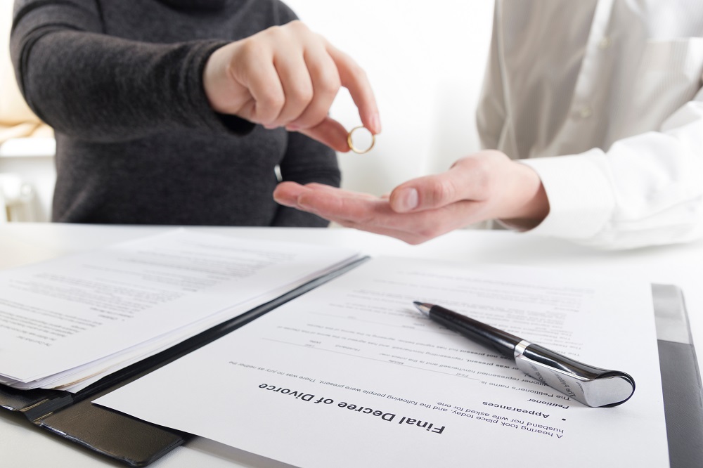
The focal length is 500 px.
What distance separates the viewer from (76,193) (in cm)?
92

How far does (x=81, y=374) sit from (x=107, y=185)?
71cm

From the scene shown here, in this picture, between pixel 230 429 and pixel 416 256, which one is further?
pixel 416 256

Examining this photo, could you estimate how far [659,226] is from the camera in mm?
555

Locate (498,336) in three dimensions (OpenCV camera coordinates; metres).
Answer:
(0.09, 0.06, 0.29)

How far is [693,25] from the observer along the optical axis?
764 mm

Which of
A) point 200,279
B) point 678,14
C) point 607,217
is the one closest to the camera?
point 200,279

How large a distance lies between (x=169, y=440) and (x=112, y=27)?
2.95 feet

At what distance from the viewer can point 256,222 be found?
103cm

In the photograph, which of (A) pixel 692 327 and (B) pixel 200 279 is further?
(B) pixel 200 279

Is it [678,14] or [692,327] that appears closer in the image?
[692,327]

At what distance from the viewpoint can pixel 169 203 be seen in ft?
3.12

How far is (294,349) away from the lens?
12.0 inches

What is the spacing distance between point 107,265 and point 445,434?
0.39 metres

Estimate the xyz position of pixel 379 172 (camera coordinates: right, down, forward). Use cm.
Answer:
(9, -18, 148)

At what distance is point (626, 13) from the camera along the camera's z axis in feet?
2.67

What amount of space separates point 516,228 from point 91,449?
486 millimetres

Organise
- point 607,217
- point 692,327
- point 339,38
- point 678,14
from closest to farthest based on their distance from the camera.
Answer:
1. point 692,327
2. point 607,217
3. point 678,14
4. point 339,38

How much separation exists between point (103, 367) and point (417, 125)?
1.29 m

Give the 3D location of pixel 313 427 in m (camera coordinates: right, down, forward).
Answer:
(-0.02, 0.09, 0.22)

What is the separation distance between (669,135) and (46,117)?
860 millimetres

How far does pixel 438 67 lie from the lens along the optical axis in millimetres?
1431

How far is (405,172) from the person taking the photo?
1495 millimetres
